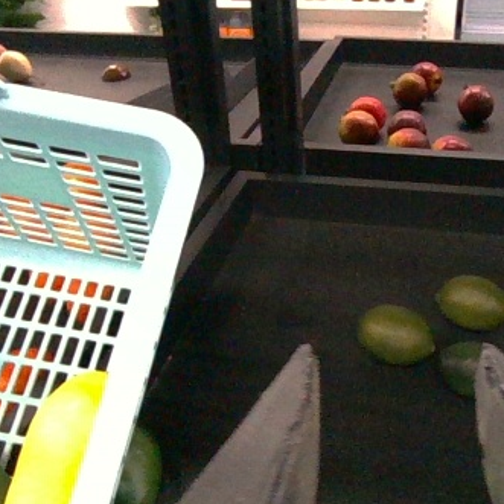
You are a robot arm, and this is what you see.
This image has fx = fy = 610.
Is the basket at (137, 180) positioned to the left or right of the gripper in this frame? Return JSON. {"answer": "left"}
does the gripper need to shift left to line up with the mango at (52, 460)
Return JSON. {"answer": true}
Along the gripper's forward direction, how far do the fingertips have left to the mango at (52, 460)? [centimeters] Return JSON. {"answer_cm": 17.6}
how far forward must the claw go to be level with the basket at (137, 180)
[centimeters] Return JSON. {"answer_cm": 26.7}
